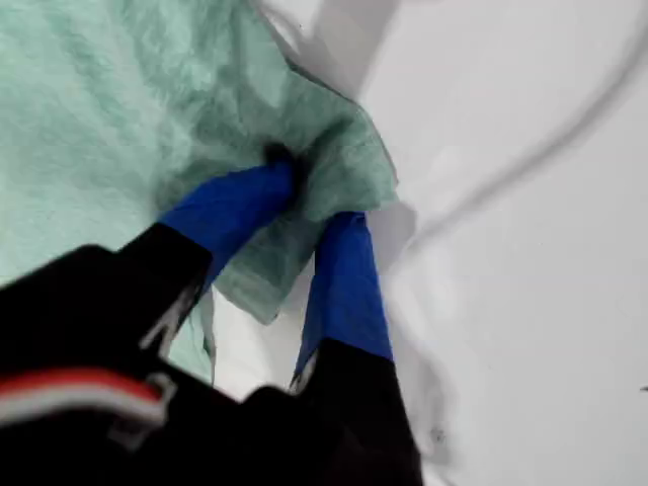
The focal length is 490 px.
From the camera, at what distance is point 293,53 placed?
7.03 inches

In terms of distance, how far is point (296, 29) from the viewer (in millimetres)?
178

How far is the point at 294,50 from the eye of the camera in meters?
0.179
